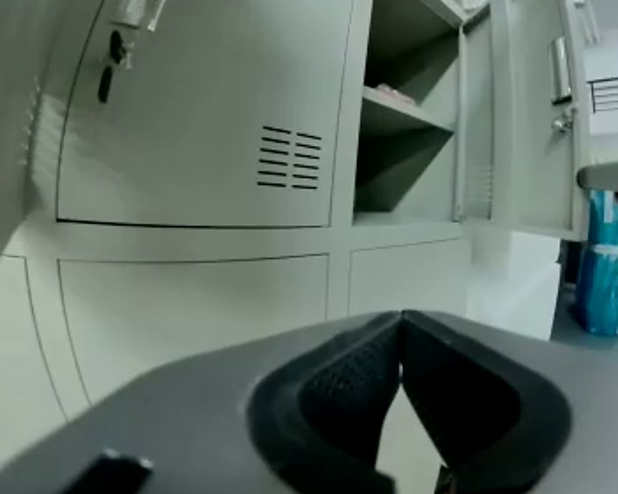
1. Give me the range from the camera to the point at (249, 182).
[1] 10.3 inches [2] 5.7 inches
[1]
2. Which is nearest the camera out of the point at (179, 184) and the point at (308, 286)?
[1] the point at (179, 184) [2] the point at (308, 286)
[1]
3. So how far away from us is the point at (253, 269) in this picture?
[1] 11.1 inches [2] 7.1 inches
[1]
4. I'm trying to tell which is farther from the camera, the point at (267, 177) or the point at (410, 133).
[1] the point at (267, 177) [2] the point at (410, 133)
[2]
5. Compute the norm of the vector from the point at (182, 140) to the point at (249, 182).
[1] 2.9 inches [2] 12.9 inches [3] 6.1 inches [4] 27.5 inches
[1]
